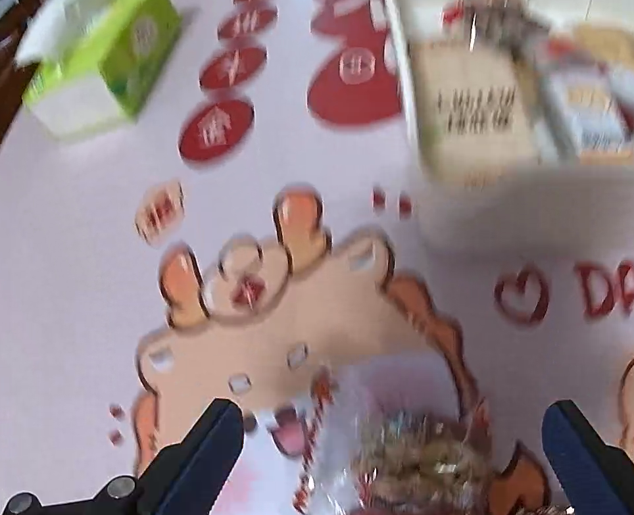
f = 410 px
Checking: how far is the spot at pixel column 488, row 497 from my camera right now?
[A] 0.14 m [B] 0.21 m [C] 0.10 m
[A]
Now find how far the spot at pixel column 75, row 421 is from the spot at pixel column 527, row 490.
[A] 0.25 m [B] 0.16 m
[A]
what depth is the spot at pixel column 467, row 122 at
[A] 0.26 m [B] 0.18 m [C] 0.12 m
[B]
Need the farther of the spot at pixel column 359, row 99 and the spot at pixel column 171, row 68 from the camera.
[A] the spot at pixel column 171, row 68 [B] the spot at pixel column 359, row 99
[A]
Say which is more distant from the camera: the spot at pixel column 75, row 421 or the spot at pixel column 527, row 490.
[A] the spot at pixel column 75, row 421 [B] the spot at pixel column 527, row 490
[A]
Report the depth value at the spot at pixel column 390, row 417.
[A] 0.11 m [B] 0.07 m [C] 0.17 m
[C]
